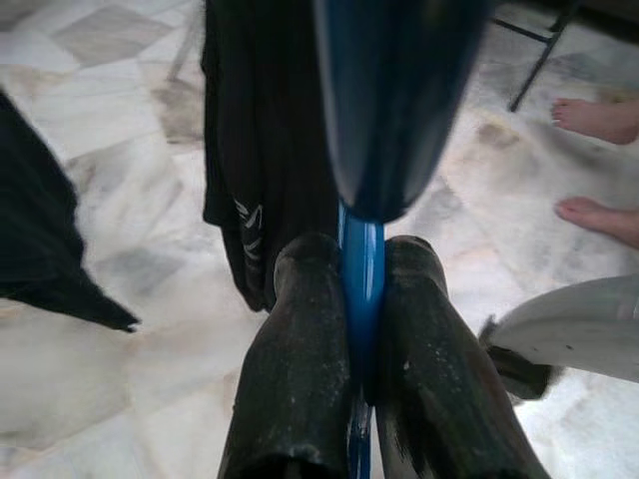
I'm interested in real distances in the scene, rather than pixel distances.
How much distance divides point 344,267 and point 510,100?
124.8 centimetres

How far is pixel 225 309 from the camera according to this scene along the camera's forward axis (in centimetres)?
83.2

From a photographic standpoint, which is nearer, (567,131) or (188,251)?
(188,251)

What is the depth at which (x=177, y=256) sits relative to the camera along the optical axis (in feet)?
2.847

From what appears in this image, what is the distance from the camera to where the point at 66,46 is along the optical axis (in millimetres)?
1050

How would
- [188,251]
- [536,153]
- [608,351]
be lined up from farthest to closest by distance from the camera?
1. [536,153]
2. [188,251]
3. [608,351]

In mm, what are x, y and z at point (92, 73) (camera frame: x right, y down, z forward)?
(-597, -448, 1027)

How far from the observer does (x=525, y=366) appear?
0.418 meters

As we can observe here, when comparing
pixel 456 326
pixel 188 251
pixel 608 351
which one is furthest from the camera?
pixel 188 251

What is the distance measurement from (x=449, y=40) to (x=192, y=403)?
806mm

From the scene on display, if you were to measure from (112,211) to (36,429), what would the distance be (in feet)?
1.474

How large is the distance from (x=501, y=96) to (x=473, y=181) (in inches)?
12.79

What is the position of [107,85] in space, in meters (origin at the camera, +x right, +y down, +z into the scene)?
(-0.553, -0.413, 1.019)

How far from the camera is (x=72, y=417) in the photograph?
71.6cm

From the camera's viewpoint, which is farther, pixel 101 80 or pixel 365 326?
pixel 101 80

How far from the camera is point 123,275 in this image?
2.762 ft

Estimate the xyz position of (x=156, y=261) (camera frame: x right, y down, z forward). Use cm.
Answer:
(-35.6, 3.9, 86.0)

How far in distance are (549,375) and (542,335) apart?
6.6cm

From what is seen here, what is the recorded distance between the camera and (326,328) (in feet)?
0.208

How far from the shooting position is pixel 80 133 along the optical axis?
37.80 inches

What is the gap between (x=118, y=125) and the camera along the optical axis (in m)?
0.979

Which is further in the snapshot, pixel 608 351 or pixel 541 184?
pixel 541 184

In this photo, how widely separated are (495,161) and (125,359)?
0.978 m
